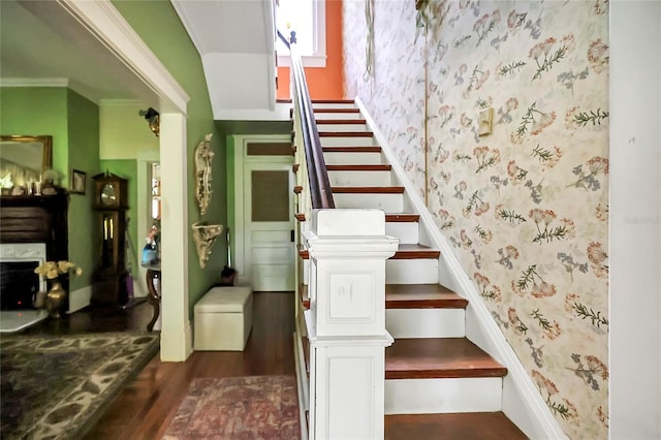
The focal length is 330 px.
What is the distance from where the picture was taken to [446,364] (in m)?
1.35

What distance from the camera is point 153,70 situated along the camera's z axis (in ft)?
6.39

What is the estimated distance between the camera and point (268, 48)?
296 centimetres

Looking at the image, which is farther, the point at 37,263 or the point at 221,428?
the point at 37,263

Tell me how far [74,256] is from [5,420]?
2377mm

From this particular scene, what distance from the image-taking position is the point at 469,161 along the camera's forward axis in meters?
1.67

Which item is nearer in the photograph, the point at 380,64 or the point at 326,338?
the point at 326,338

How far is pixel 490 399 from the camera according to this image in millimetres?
1345

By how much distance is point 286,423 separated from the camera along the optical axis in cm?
174

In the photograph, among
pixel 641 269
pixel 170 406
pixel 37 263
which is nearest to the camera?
pixel 641 269

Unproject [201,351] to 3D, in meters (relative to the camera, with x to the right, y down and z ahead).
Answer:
(-1.03, 1.05, 2.64)

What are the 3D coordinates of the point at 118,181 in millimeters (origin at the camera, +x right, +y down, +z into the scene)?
(-2581, -471, 4016)

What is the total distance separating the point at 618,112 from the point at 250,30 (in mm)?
2672

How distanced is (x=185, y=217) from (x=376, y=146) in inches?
68.6

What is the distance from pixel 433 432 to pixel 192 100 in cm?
282

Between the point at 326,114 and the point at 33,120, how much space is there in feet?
10.3

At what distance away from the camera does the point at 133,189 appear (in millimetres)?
4211

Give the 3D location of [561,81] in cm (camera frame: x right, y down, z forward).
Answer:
(78, -47, 111)

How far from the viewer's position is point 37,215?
3.49m

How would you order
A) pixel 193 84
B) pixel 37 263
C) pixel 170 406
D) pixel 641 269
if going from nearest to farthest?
pixel 641 269 < pixel 170 406 < pixel 193 84 < pixel 37 263

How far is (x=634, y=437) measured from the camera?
839 millimetres

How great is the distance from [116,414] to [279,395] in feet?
2.94
